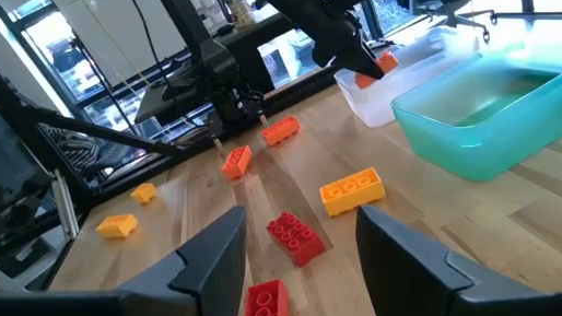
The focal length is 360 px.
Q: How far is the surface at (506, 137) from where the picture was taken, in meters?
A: Approximately 0.315 meters.
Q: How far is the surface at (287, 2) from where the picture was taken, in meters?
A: Approximately 0.516 meters.
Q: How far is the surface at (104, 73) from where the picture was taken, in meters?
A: Approximately 3.282 meters.
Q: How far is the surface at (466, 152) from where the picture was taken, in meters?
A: Approximately 0.320 meters.
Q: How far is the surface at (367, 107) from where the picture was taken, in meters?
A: Approximately 0.505 meters.
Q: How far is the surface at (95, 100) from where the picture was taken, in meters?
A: Approximately 3.384 meters.
